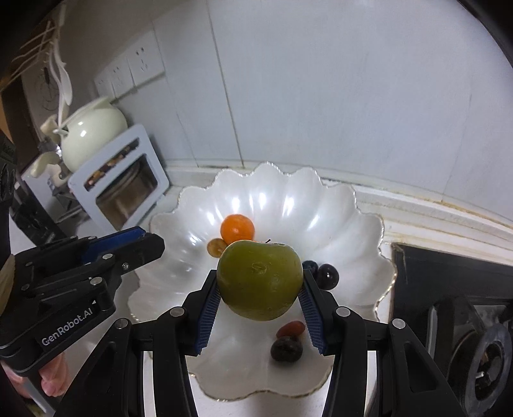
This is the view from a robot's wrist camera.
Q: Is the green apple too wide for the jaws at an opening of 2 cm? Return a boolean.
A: True
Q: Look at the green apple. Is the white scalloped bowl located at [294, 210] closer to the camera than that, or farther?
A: Farther.
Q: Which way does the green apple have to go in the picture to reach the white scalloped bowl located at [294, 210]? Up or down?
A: Up.
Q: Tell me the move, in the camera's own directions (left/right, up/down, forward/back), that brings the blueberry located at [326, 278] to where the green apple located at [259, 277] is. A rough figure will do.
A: 7 cm to the left, then 3 cm up, then 10 cm back.
